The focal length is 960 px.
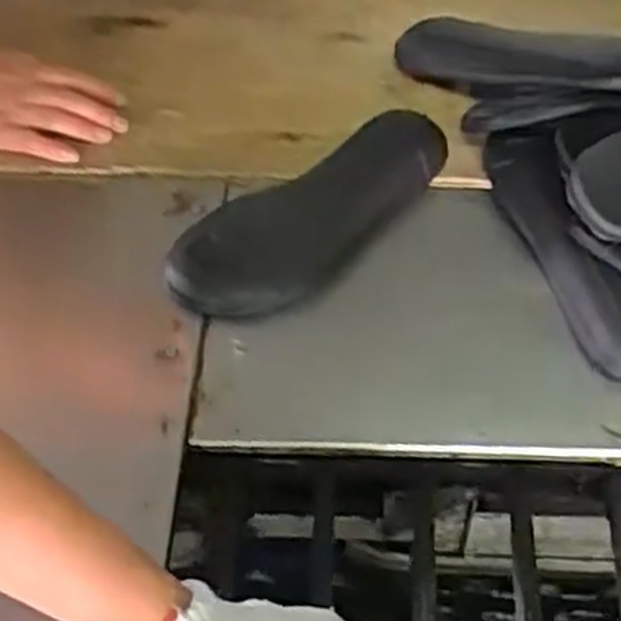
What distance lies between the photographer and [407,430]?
610 mm

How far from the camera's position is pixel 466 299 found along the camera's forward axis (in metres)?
0.674

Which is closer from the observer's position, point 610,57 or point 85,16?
point 610,57

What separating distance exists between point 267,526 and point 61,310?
25.2cm

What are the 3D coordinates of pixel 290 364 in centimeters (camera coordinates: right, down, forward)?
(-1.3, 3.9, 66.3)

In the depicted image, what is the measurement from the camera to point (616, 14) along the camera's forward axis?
932 millimetres

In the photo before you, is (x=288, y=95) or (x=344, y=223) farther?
(x=288, y=95)

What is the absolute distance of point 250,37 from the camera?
0.906 meters

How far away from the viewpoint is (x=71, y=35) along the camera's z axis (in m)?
0.908

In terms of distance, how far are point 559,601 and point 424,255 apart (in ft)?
1.185

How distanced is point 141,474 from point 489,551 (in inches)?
12.47

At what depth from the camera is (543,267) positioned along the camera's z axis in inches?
27.24

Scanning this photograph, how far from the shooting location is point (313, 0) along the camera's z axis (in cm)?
93.8

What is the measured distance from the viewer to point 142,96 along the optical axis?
0.837 metres

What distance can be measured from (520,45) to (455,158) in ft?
0.337

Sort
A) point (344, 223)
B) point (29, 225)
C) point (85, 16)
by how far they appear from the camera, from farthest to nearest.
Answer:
point (85, 16) > point (29, 225) > point (344, 223)

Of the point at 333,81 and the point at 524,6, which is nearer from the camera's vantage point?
the point at 333,81

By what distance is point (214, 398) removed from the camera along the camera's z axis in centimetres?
64.5

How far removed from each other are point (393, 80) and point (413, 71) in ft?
0.062

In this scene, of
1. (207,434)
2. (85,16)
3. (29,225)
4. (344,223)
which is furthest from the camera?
(85,16)

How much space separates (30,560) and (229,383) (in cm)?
22.9

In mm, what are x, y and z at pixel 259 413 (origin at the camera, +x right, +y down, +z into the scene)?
(-33, 69, 634)

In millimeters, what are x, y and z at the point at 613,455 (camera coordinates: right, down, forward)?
(198, 95, 605)
